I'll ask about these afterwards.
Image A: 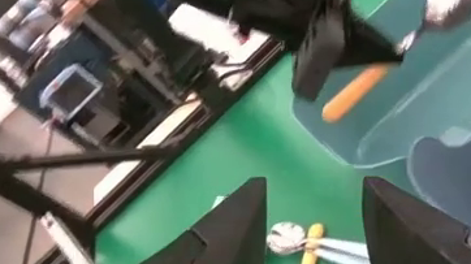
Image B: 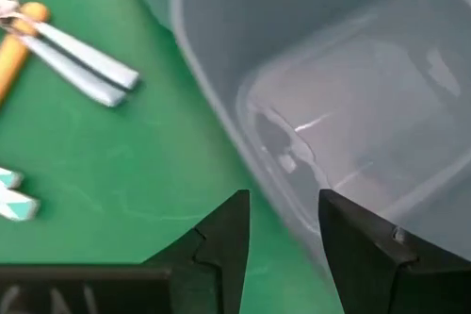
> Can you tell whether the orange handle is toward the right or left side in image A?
right
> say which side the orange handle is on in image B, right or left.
left
